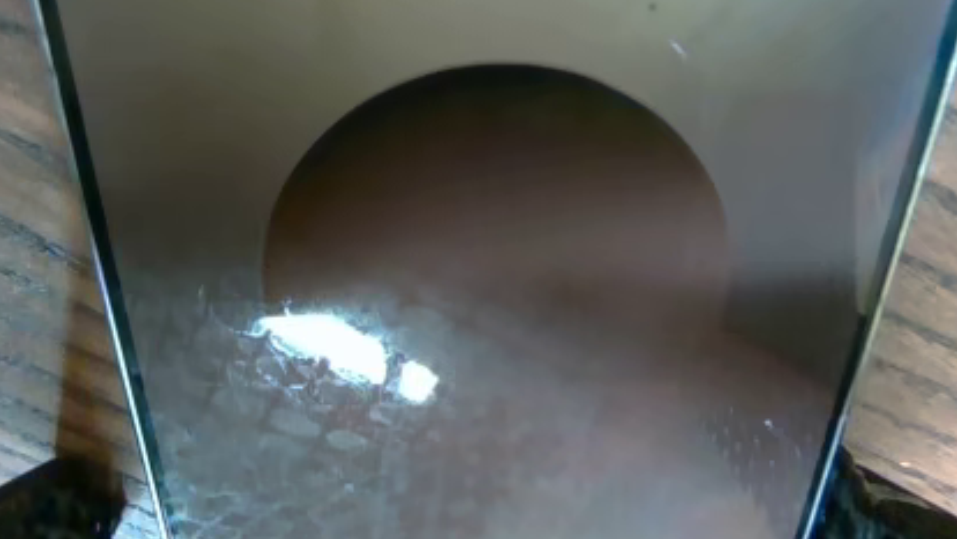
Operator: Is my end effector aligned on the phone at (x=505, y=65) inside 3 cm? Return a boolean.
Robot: false
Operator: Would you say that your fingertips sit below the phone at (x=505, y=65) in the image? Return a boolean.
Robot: true
